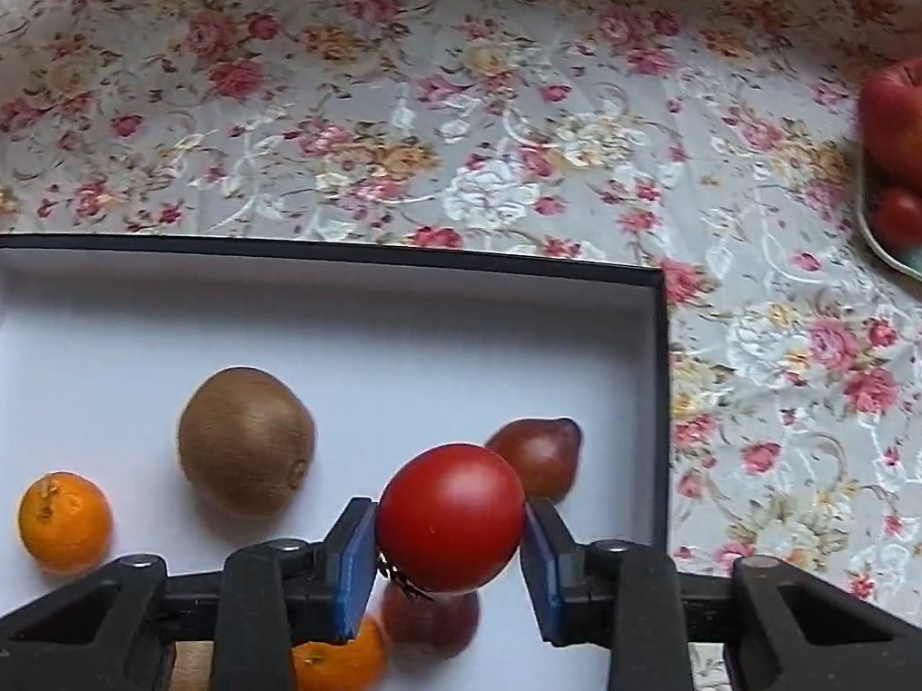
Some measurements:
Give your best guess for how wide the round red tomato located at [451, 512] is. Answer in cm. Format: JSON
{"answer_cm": 3.3}
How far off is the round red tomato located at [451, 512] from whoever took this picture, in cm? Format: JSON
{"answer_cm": 13.7}
